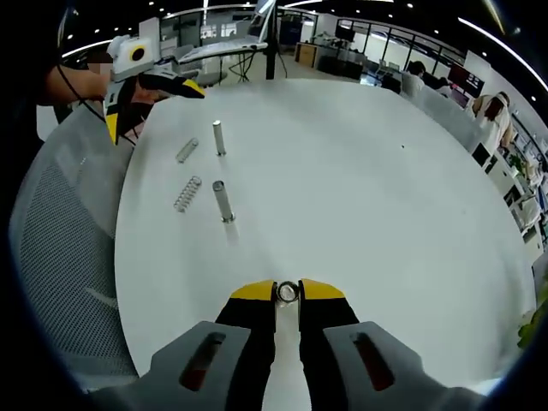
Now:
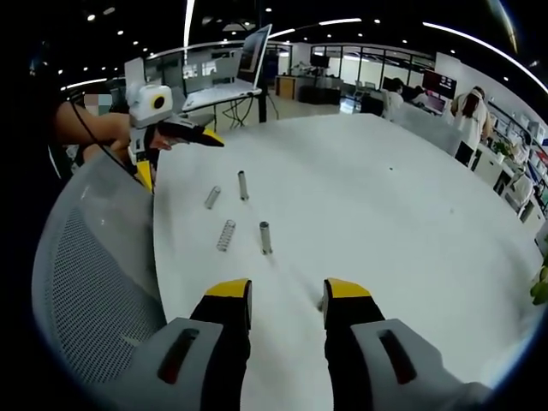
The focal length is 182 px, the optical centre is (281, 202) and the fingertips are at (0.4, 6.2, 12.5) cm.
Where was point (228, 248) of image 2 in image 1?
[187, 209]
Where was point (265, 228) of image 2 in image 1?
[219, 188]
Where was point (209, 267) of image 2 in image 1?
[162, 229]
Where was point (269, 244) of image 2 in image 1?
[229, 209]
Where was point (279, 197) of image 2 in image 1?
[261, 155]
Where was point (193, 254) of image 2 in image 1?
[150, 213]
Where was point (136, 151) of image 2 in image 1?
[108, 104]
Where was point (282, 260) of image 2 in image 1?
[244, 230]
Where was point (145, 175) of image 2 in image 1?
[111, 128]
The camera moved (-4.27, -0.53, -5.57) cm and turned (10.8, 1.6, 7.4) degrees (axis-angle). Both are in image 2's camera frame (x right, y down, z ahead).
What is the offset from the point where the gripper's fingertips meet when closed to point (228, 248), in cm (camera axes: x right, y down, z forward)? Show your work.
Same point in image 1: (187, 209)
Lens distortion: too large to triangulate
Estimated depth ≈ 25.7 cm
Right of the camera ≈ -7.9 cm
Down from the camera ≈ 6.8 cm
From the fingertips = (right, down, depth) - fingertips = (-7.9, 6.8, 25.7) - (0.4, 6.2, 12.5) = (-8.3, 0.6, 13.2) cm
Between the fingers? no
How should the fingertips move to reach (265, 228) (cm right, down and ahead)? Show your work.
Same point in image 1: (219, 188)
Lens distortion: small
With the camera's turn undone = (219, 188) rotated by (-10.8, -1.6, -7.4) degrees = (214, 231)
Parallax in x = 214 - 265 = -51 px
Pixels from centre = 214 - 281 = -67 px
Depth = (focal length * move right - pixels from centre * move ahead) / parallax = (182 * (-4.27) - (-67) * (-5.57)) / (-51) = (-777.14 - 373.19) / (-51) = -1150.33 / (-51) = 22.6 cm
Right of the camera = (x - centre x) * depth / focal length = (265 - 281) * 22.6 / 182 = -2.0 cm
Down from the camera = (y - centre y) * depth / focal length = (228 - 202) * 22.6 / 182 = 3.2 cm
From the fingertips = (right, down, depth) - fingertips = (-2.0, 3.2, 22.6) - (0.4, 6.2, 12.5) = (-2.4, -3.0, 10.1) cm
Between the fingers? no
